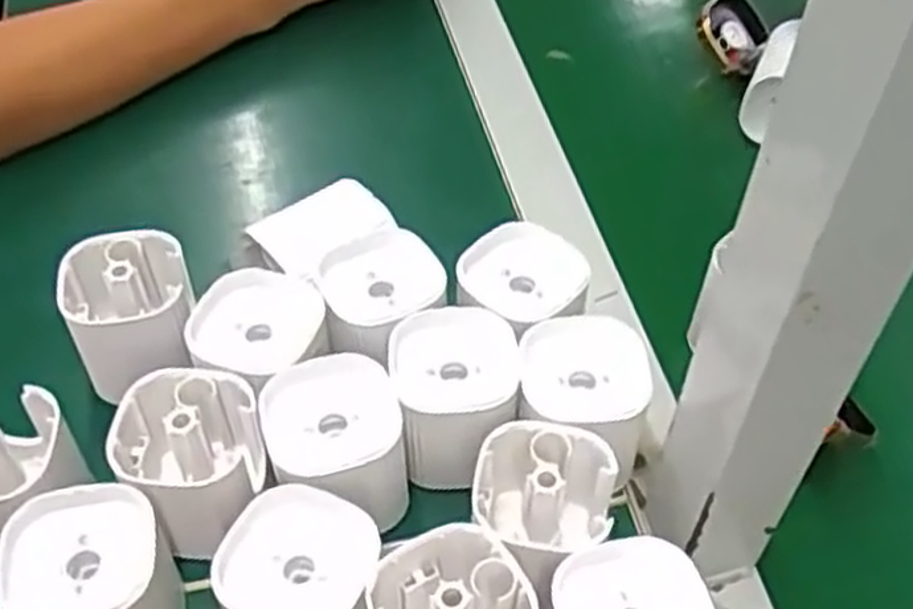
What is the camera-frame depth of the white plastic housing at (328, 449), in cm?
41.5
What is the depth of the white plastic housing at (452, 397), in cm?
43.6
